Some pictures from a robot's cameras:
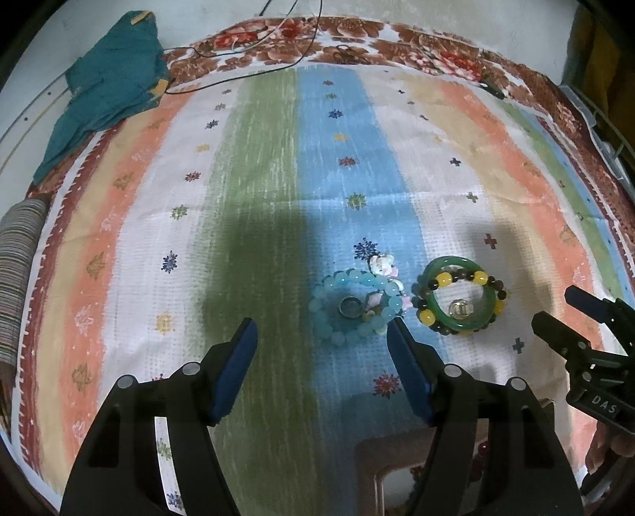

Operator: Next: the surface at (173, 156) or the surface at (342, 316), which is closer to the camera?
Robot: The surface at (342, 316).
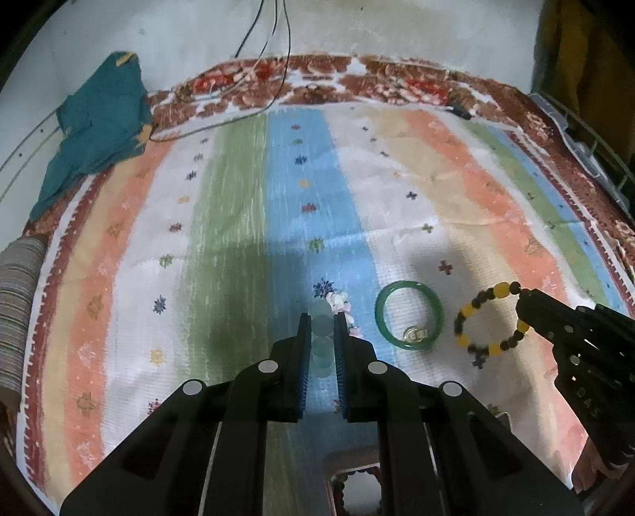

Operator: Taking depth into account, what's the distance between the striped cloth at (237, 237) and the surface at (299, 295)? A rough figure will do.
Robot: 11 centimeters.
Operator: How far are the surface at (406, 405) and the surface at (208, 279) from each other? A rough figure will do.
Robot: 25 centimeters.
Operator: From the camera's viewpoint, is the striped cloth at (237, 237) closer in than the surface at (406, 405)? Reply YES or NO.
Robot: NO.
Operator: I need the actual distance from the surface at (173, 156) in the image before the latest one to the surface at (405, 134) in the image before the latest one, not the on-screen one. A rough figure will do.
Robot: 33 centimeters.
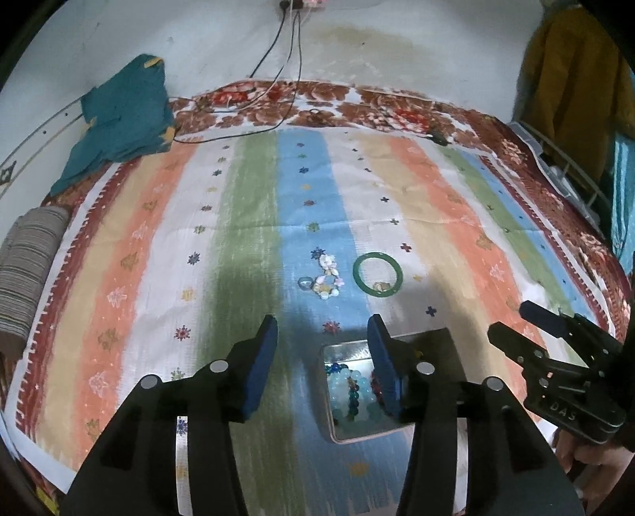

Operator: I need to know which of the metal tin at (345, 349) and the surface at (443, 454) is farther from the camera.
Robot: The metal tin at (345, 349).
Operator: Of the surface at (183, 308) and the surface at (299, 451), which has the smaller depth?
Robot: The surface at (299, 451).
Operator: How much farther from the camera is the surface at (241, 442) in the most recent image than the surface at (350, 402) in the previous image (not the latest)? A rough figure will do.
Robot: 12 centimeters.
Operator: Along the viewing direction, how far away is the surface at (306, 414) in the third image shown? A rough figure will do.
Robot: 22 centimeters.
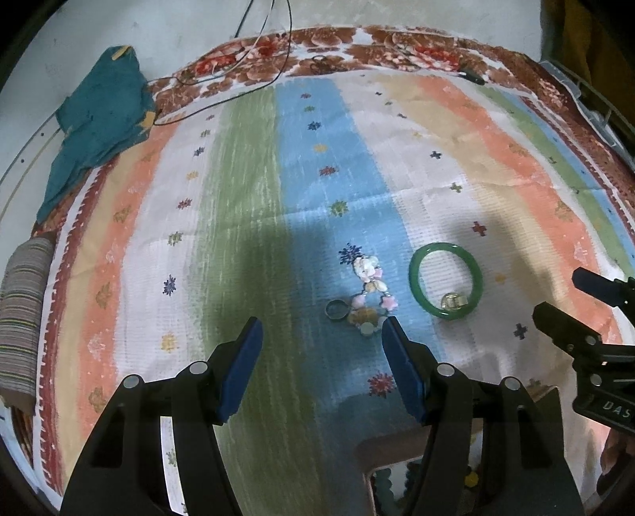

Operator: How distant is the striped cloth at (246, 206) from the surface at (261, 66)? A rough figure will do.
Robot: 52 centimeters.
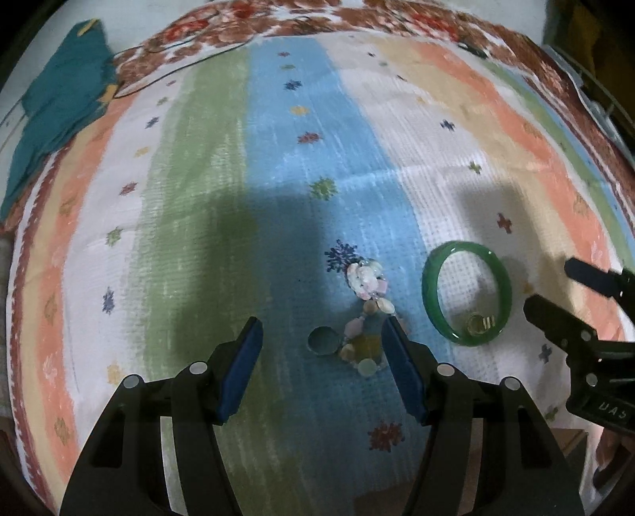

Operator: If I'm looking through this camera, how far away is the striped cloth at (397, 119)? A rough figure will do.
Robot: 21 centimeters.
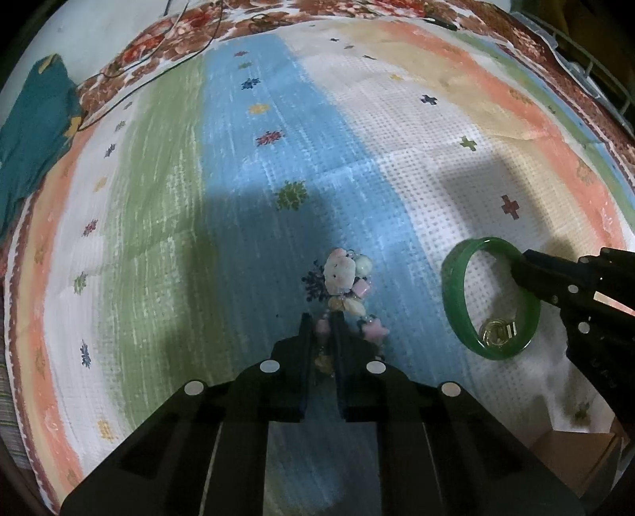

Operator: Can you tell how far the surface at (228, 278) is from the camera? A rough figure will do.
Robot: 13 centimeters.
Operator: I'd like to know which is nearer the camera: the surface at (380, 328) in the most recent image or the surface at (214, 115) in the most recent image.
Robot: The surface at (380, 328) in the most recent image.
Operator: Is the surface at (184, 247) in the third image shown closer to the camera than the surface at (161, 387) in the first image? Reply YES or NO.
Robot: NO.
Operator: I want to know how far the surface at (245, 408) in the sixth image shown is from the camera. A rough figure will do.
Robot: 5 centimeters.
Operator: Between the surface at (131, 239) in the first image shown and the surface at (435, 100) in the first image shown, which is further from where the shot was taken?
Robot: The surface at (435, 100) in the first image shown.
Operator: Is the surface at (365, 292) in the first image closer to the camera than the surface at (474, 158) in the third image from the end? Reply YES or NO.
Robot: YES.
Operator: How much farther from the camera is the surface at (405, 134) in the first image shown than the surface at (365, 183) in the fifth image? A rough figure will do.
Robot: 12 centimeters.
